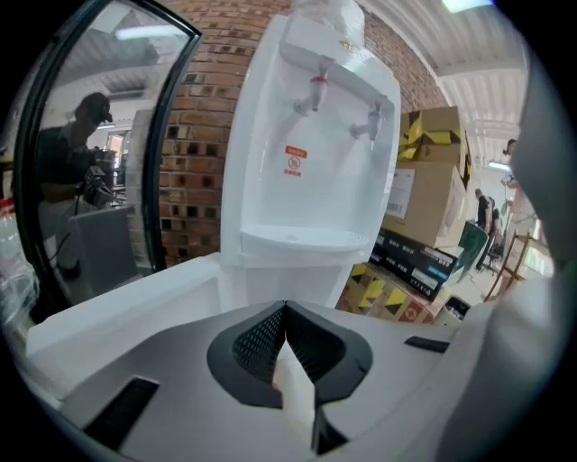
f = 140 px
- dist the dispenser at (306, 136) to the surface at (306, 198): 10 centimeters
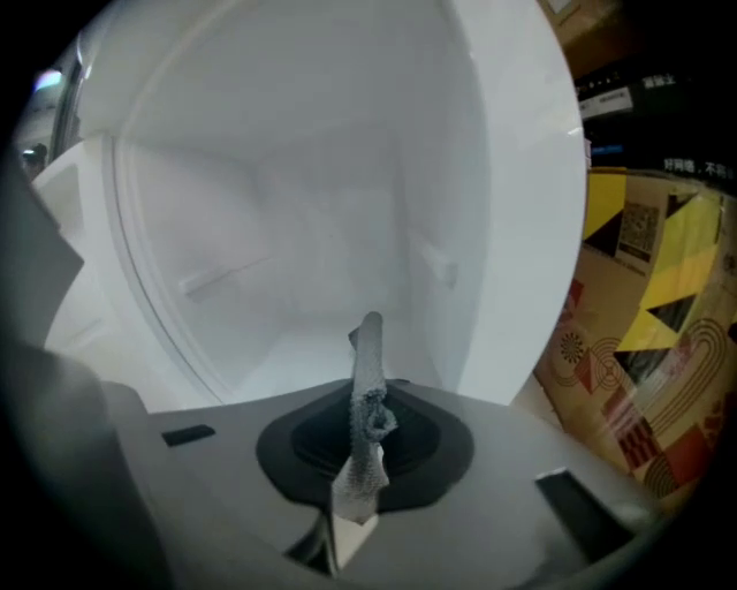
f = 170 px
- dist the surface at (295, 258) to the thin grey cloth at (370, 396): 17 centimeters
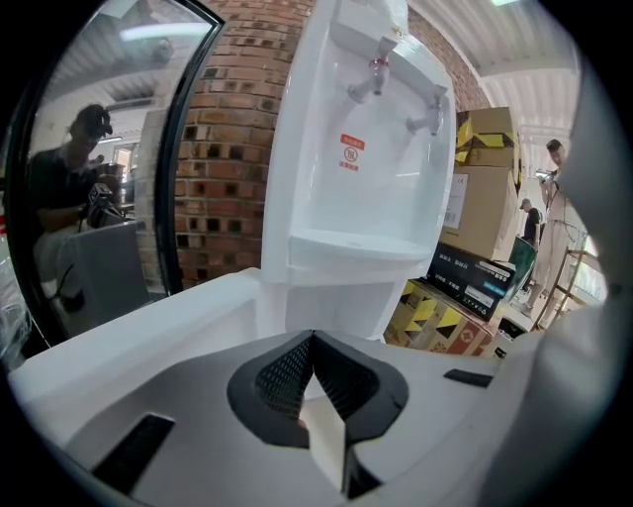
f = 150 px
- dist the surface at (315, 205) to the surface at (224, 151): 43 centimeters
